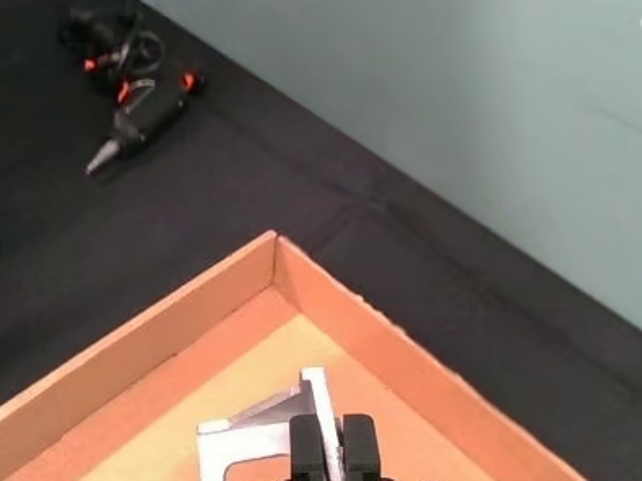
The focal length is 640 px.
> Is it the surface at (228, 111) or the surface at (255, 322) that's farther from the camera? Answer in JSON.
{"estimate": "surface at (228, 111)"}
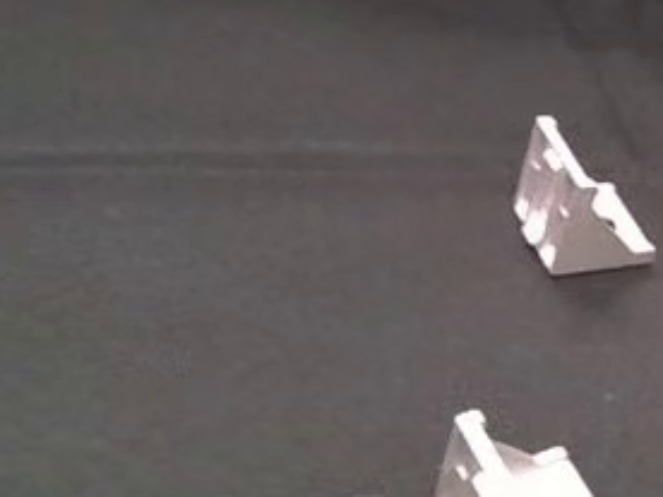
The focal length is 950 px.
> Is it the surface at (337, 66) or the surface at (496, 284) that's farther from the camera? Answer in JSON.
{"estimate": "surface at (337, 66)"}
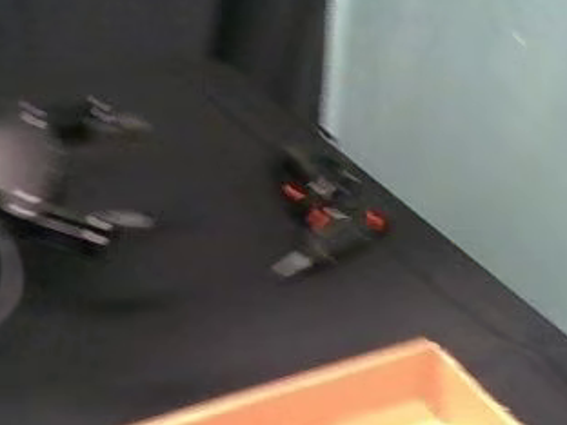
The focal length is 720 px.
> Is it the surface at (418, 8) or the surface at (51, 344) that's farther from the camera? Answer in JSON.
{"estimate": "surface at (418, 8)"}
